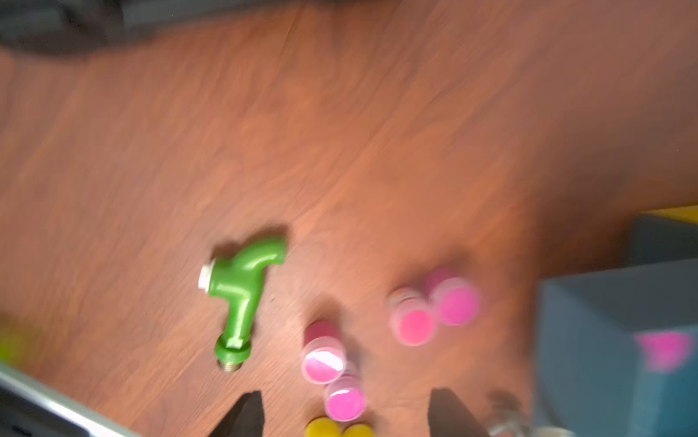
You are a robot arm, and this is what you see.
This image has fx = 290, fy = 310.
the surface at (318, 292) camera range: 24.0 cm
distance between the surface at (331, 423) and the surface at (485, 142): 26.9 cm
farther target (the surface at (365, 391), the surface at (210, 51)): the surface at (365, 391)
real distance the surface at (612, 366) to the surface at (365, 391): 19.5 cm
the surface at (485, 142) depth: 22.5 cm
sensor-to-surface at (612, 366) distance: 14.2 cm
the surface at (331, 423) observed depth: 27.0 cm
